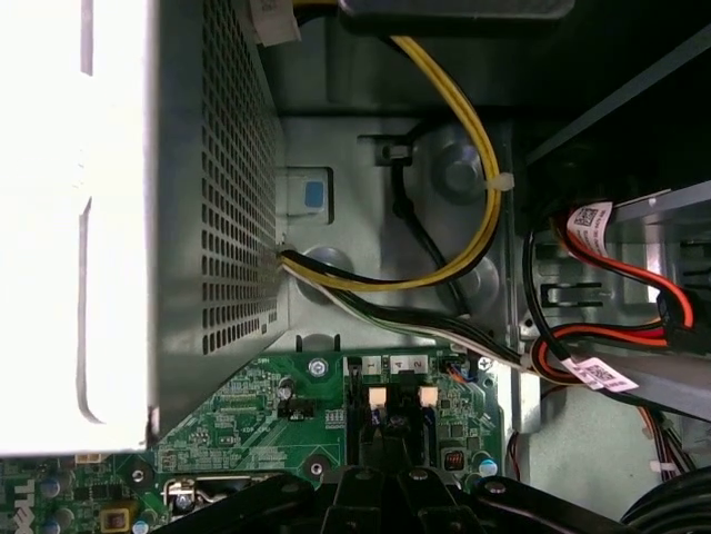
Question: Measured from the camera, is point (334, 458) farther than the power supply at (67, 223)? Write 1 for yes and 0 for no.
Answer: 1

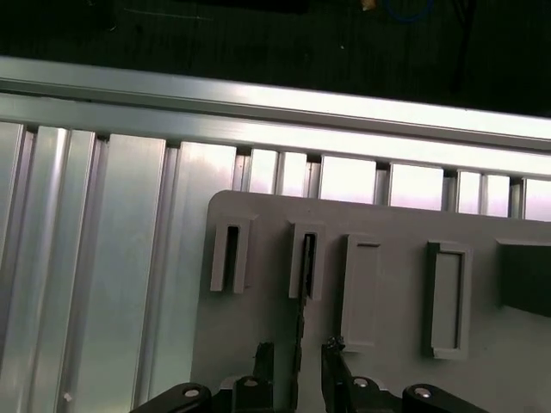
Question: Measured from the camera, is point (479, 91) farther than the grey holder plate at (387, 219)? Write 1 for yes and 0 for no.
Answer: 1

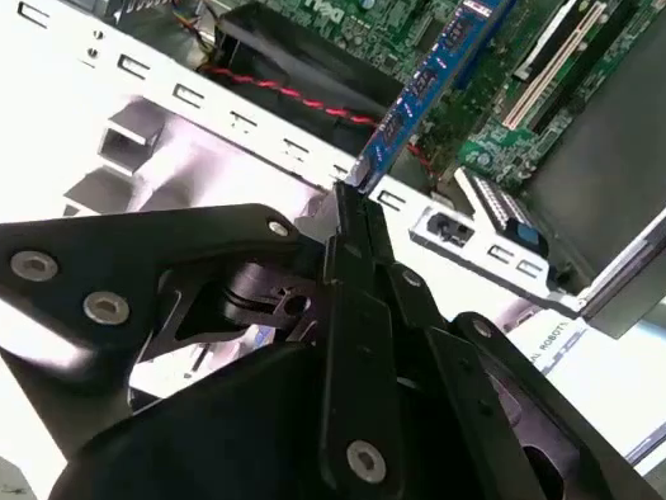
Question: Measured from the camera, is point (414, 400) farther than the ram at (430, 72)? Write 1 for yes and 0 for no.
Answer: 0

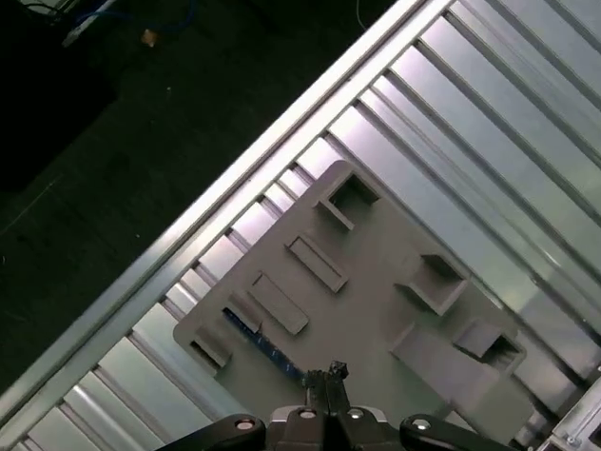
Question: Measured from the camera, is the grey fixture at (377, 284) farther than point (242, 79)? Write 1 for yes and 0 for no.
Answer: 0

